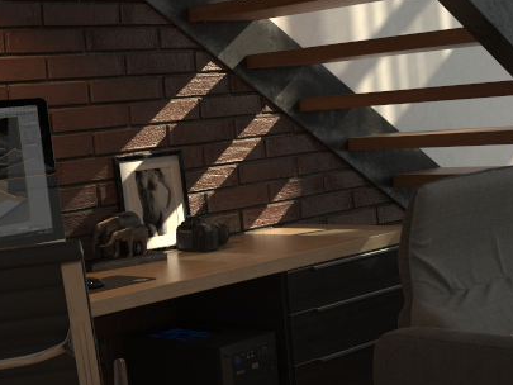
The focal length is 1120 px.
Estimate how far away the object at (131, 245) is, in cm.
348.5
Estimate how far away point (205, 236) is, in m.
3.635
